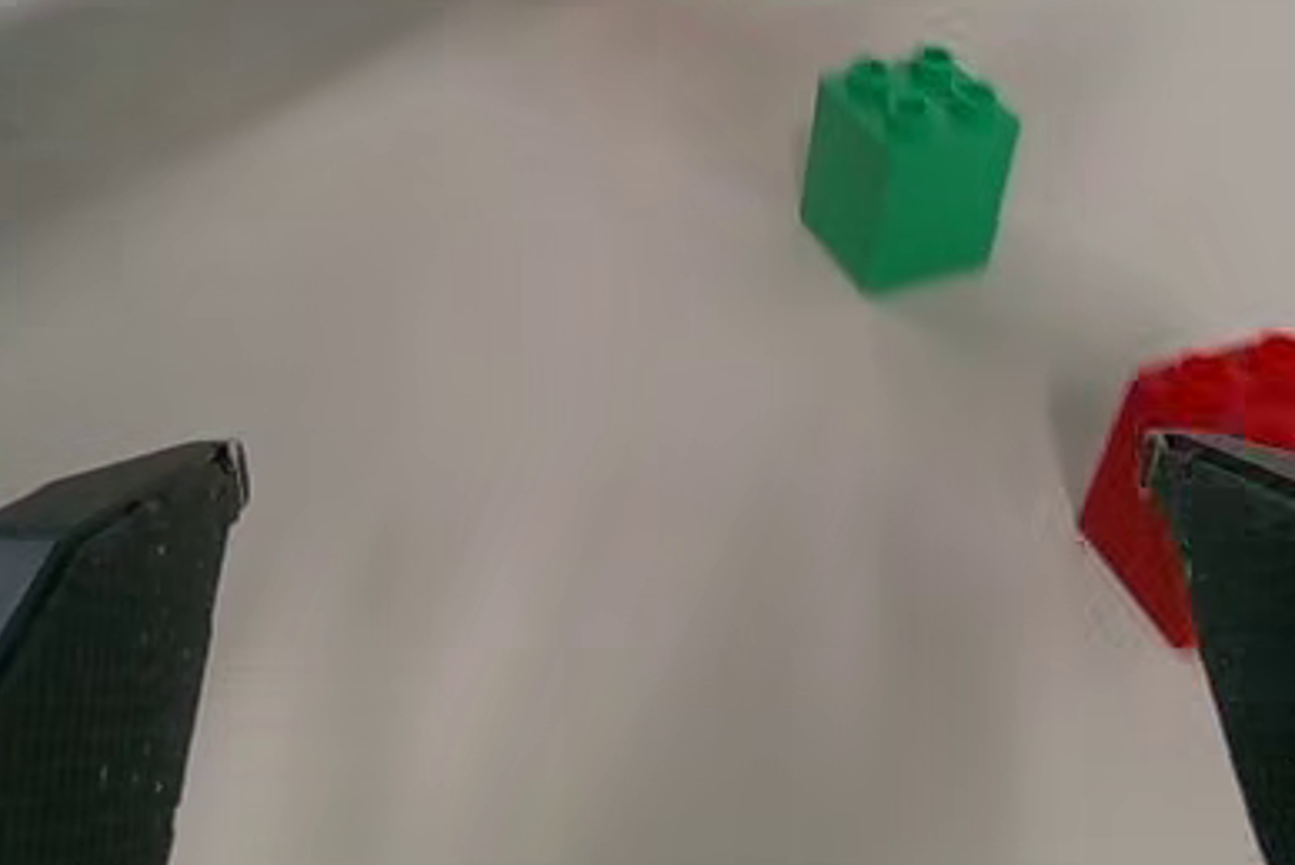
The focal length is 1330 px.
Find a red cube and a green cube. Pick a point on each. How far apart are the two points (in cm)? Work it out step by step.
Red cube: at (1263, 389), depth ~ 21.0 cm
Green cube: at (912, 138), depth ~ 26.2 cm
Gap across the image ~ 6.7 cm
Depth gap = 26.2 - 21.0 = 5.2 cm
Straight-line distance = sqrt(gap across the image**2 + depth gap**2) = sqrt(6.7**2 + 5.2**2) = 8.5 cm
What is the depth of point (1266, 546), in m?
0.086
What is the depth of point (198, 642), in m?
0.093
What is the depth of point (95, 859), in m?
0.073
